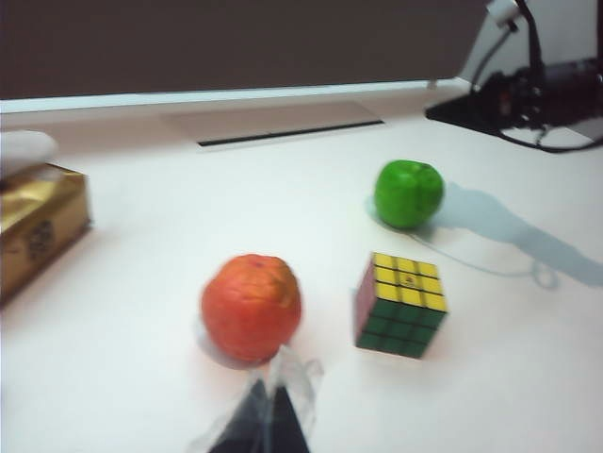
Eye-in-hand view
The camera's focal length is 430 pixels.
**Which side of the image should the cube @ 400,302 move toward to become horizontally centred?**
Left

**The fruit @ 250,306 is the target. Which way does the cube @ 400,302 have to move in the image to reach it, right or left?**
Left

